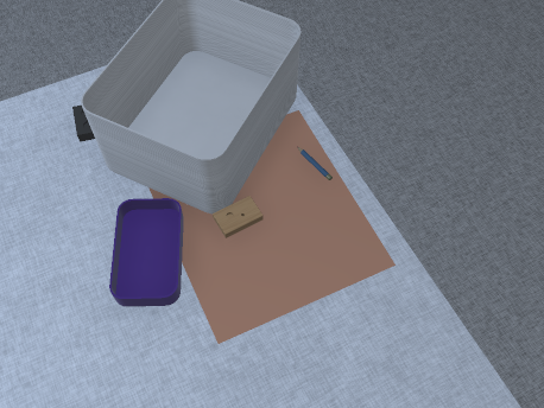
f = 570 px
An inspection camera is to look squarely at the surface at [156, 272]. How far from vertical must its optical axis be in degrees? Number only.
0
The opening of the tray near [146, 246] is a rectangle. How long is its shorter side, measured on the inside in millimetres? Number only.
92
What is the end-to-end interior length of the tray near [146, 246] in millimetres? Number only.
162
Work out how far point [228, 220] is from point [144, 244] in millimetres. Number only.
136
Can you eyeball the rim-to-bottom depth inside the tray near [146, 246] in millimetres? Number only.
28
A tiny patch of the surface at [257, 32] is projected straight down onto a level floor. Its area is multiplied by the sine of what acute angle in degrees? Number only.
0
